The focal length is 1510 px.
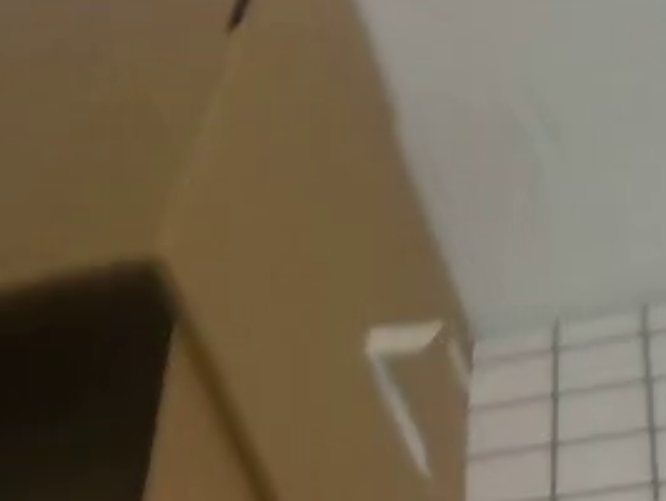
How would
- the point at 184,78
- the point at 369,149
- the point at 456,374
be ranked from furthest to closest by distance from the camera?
1. the point at 456,374
2. the point at 369,149
3. the point at 184,78

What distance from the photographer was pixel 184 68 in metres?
0.50

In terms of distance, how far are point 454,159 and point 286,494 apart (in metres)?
0.34

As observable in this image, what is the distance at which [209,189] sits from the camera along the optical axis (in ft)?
1.41

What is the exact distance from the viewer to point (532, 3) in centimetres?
70.2

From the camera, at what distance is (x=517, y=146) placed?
744 mm

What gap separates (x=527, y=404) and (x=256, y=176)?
12.39 inches

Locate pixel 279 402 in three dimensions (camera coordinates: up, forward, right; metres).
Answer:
(-0.044, 0.441, -0.016)

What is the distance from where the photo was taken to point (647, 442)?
2.276ft

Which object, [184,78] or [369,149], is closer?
[184,78]

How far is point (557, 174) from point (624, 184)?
34 millimetres

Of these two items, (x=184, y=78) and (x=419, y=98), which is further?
(x=419, y=98)

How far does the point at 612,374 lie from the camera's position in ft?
2.45

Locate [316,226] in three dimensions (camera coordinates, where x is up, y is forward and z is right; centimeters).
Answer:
(0.8, 53.5, -0.6)

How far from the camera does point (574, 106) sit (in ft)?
2.39

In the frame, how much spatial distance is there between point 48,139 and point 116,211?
73 mm

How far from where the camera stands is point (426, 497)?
61.0 cm

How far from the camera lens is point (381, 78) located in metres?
0.73

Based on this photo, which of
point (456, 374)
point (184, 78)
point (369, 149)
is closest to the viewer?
point (184, 78)

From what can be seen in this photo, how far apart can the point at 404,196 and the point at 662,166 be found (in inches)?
5.16

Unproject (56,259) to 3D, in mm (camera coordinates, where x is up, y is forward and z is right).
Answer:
(-2, 413, -75)

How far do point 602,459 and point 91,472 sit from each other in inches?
10.26
